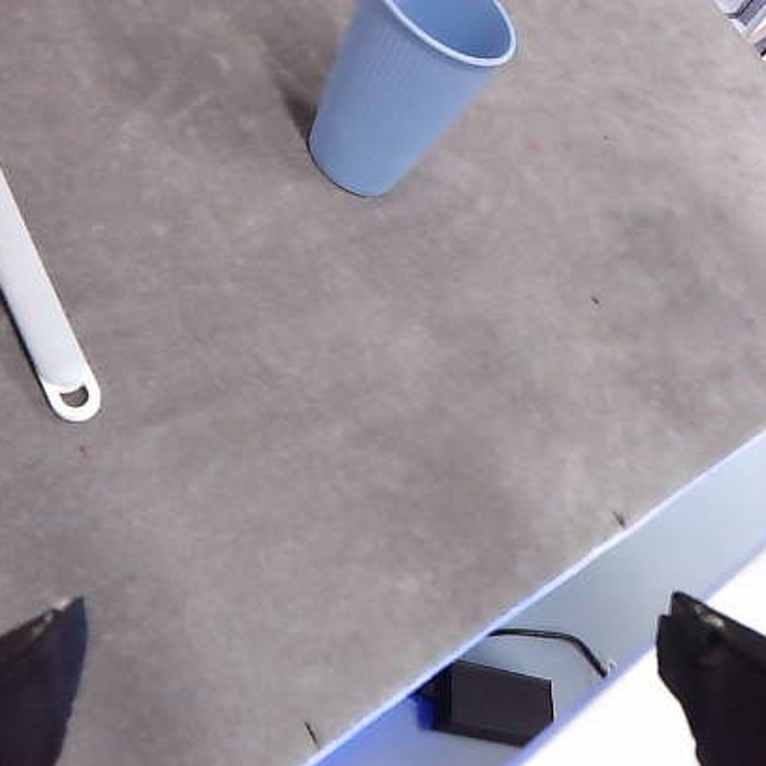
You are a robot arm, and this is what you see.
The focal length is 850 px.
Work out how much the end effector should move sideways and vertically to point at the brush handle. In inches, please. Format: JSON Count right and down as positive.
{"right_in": -5.4, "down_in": -0.4}
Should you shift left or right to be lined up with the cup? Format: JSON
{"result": "right"}
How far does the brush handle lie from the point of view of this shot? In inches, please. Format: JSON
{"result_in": 13.5}
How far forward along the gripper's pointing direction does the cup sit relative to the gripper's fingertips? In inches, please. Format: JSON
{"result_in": 13.4}
